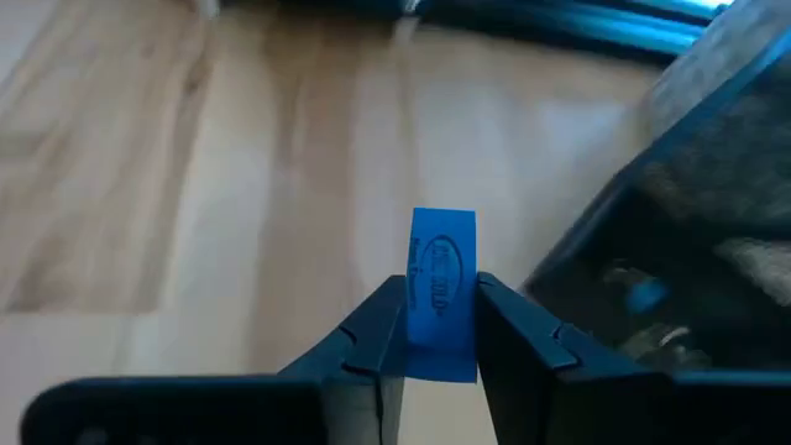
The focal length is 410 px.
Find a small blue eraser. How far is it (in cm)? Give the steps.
Position in the image: (444, 293)
Endpoints: (440, 381), (442, 209)
Apparent size = √((442 - 440)² + (381 - 209)²) = 172 px
True size ≈ 4.3 cm
Depth = focal length · true size / apparent size = 410 · 4.3 / 172 = 10.2 cm
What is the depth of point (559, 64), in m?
0.26
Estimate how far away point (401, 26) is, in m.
0.22
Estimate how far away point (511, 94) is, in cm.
23.3
